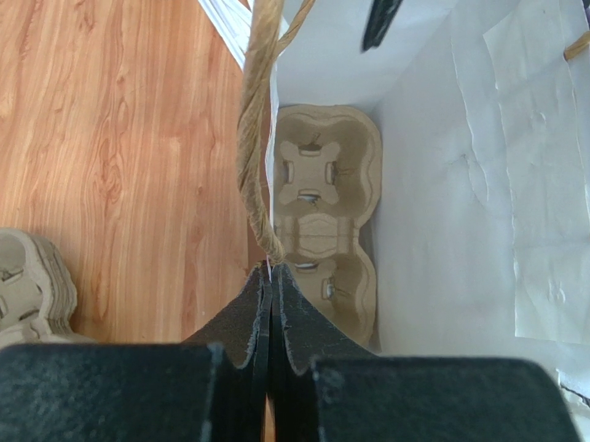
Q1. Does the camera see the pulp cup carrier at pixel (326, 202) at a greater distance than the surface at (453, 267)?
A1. yes

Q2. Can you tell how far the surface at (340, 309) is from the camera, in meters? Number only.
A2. 0.349

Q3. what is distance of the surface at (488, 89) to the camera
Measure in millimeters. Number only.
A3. 214

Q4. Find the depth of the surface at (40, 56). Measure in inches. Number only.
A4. 19.4

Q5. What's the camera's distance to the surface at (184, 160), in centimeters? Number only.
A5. 44.8

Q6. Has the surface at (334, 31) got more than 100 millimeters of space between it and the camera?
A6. yes

